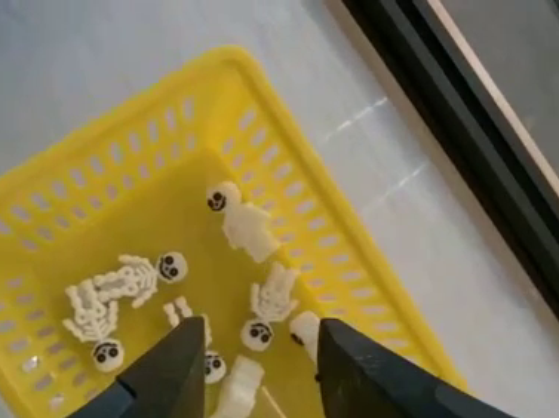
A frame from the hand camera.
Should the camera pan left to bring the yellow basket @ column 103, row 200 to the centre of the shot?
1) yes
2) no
1) yes
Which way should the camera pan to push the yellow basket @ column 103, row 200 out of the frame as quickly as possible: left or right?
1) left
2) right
2) right
